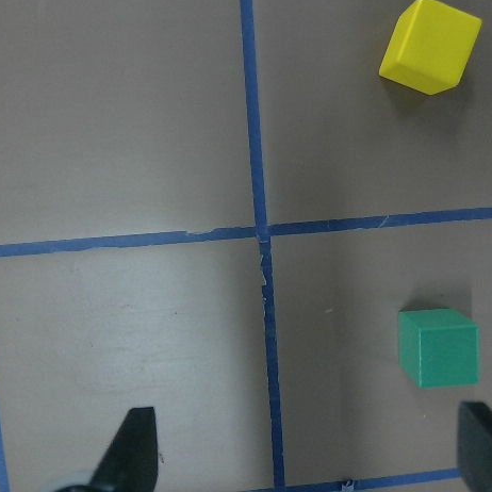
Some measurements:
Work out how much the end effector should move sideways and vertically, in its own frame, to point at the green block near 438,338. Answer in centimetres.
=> right 11.9 and down 4.4
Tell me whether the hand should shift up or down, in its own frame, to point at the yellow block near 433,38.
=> up
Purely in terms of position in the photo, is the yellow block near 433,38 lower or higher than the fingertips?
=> higher
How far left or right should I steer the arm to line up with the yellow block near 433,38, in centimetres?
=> right 10.6
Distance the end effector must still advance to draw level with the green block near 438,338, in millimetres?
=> 218
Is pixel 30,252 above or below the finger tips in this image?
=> above
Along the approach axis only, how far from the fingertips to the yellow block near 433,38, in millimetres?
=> 213
